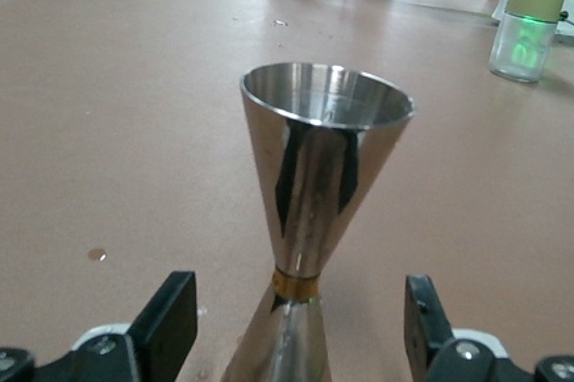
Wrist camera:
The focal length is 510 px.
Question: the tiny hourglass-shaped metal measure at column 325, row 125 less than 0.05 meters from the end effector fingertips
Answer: Nope.

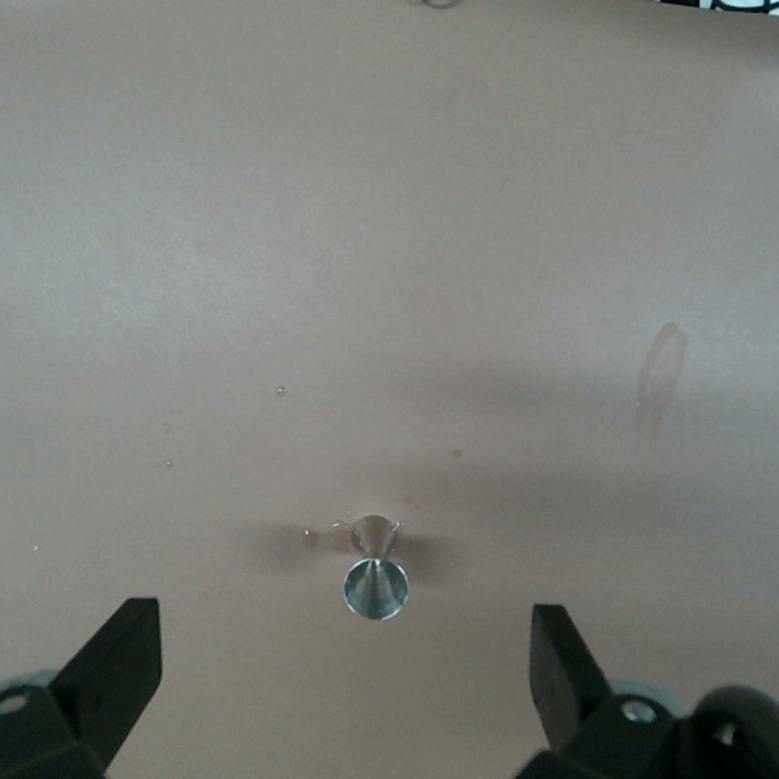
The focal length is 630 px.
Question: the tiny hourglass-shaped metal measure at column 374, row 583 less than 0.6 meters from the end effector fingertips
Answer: Yep.

